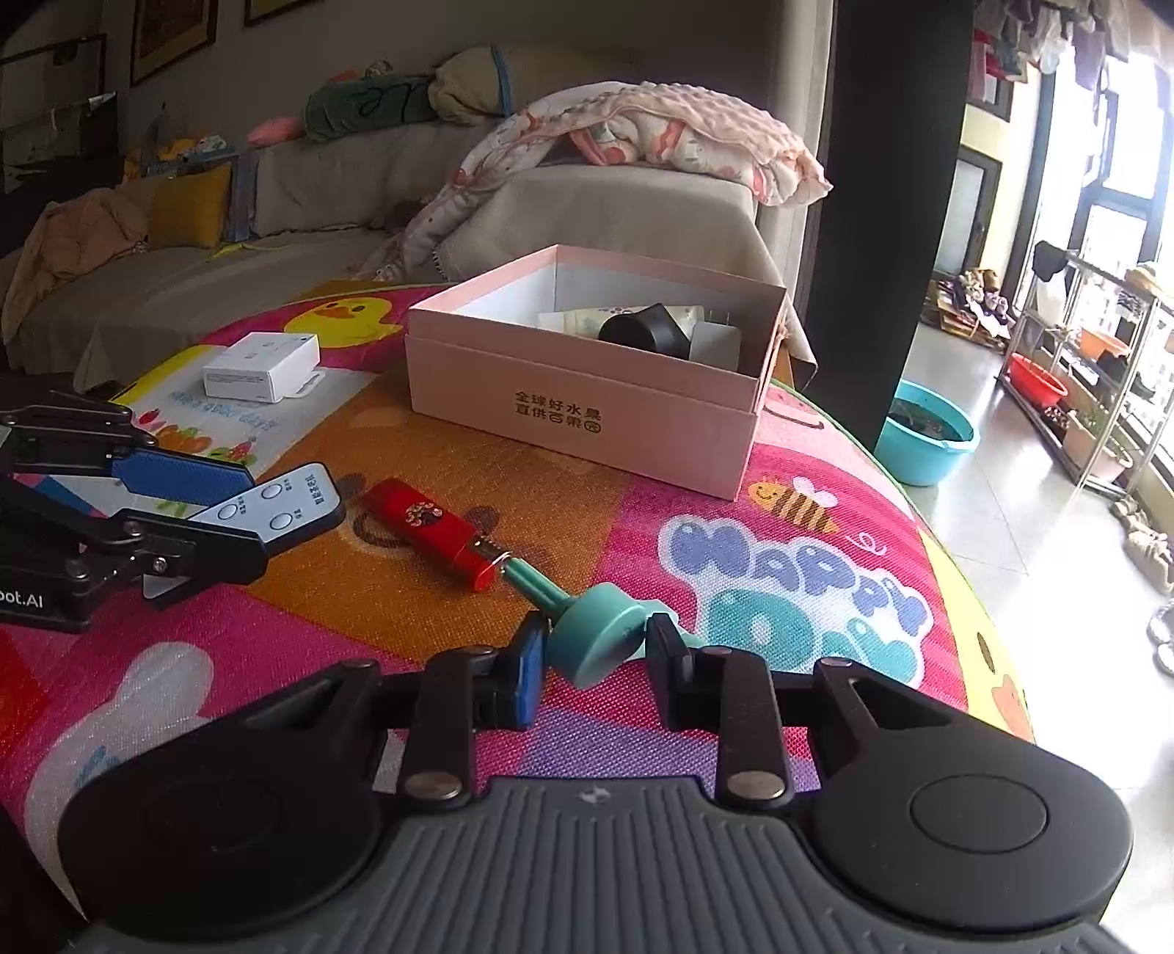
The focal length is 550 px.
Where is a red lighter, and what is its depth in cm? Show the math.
Position in the image: (438, 534)
Endpoints: (419, 552), (448, 511)
Size in pixels = √((448 - 419)² + (552 - 511)²) = 50 px
Real size ≈ 2.2 cm
Depth = focal length · real size / size in pixels = 550 · 2.2 / 50 = 24.2 cm
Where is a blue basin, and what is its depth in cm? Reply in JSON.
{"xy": [915, 459], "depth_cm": 121.9}
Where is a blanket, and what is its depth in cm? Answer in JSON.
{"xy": [662, 124], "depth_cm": 46.6}
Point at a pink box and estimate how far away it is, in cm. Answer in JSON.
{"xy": [679, 422], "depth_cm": 25.9}
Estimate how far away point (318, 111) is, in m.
0.991
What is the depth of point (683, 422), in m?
0.258
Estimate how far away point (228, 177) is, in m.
1.142
